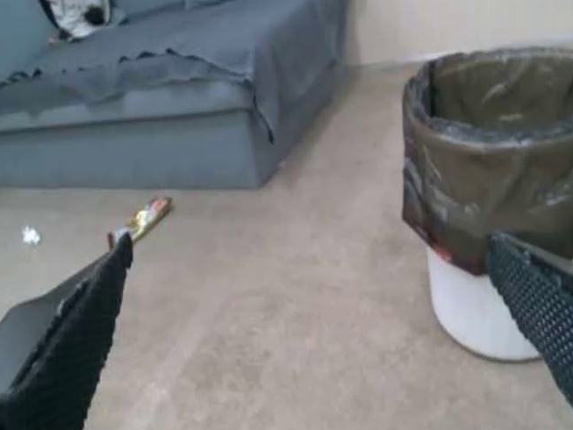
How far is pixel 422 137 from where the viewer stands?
0.57m

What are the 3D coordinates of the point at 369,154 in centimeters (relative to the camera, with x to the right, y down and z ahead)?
(22.1, -11.9, 116.9)

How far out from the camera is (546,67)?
0.62 m

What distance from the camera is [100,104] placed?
1.24m

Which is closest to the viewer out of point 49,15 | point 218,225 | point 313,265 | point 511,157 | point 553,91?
point 511,157

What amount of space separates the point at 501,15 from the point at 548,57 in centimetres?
104.8

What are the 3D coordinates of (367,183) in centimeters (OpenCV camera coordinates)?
(19.3, -5.5, 105.4)

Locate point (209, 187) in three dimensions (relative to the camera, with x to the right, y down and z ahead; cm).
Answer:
(-21.8, -5.8, 121.9)

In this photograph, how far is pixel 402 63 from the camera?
5.527 ft

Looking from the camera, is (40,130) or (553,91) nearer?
(553,91)

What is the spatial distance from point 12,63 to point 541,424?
203.4 centimetres

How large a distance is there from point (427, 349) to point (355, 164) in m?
0.57

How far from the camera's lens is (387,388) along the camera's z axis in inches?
23.04

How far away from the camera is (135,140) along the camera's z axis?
1.26 m

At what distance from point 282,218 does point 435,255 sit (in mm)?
439

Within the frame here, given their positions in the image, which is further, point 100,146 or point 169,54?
point 100,146

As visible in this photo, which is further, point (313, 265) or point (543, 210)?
point (313, 265)

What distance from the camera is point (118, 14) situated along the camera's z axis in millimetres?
1843

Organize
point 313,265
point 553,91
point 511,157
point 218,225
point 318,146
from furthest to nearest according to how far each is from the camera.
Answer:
point 318,146 > point 218,225 > point 313,265 > point 553,91 > point 511,157

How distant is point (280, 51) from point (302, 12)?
18.7cm

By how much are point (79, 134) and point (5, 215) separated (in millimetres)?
338

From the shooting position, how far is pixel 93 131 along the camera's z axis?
1315 mm

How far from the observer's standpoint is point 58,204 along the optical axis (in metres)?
1.39
